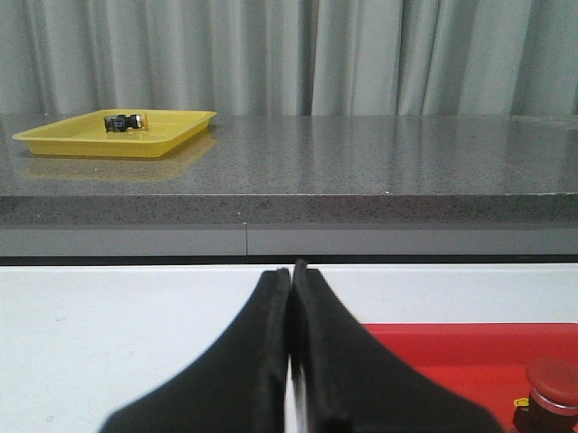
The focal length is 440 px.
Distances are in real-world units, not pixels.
Let me check the distance from point (486, 254) to point (475, 170).
Roughly 128 mm
What depth would a depth sensor at the camera report for point (321, 191)?
Roughly 551 mm
In this picture, how far from the camera is point (49, 104)?
Roughly 1164 mm
From the camera, how far is point (450, 220)?
Roughly 550 mm
Give me the range from the camera to point (363, 24).
Roughly 1049 mm
the depth at point (486, 254)?
Roughly 579 mm
